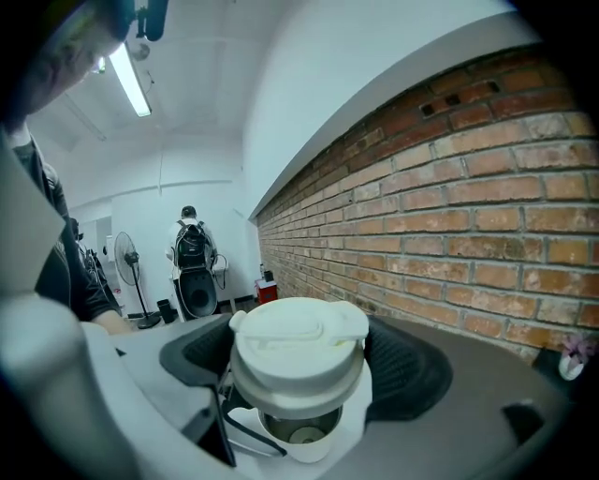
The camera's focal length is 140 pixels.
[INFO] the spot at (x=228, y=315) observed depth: 0.081m
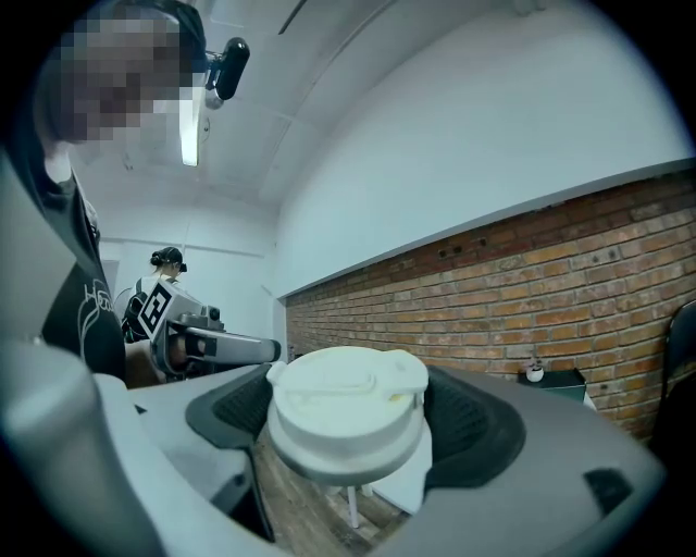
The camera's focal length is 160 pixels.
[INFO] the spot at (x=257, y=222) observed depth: 2.501m
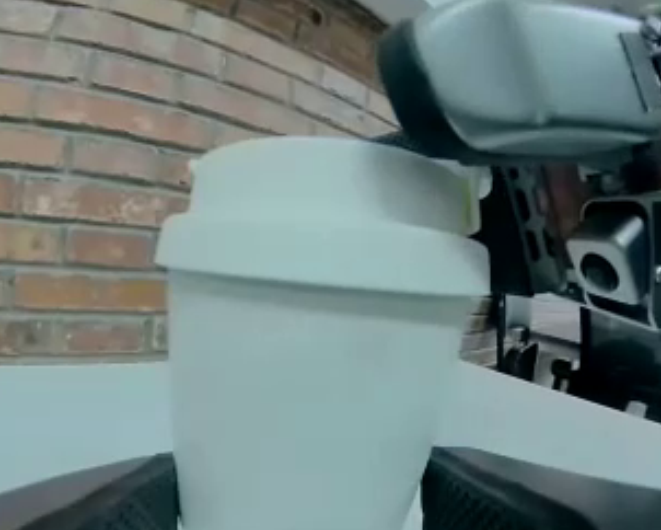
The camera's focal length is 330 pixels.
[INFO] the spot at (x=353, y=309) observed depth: 0.052m
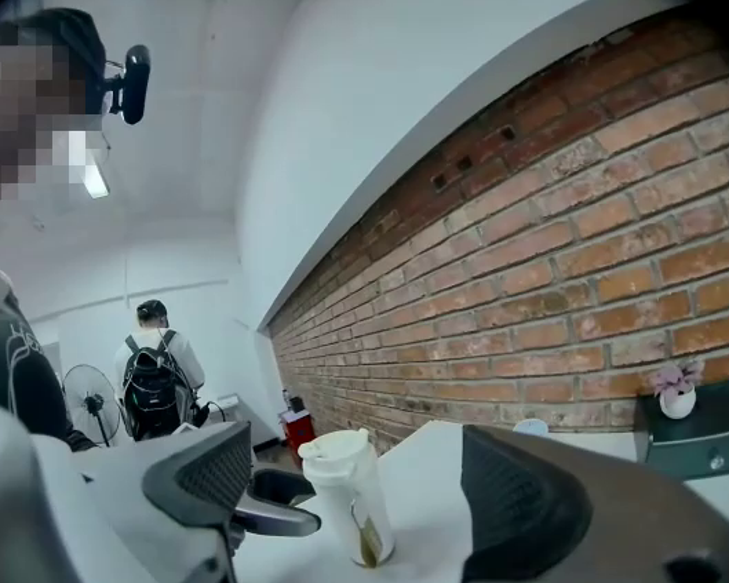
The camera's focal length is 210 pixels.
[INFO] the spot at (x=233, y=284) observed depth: 2.295m
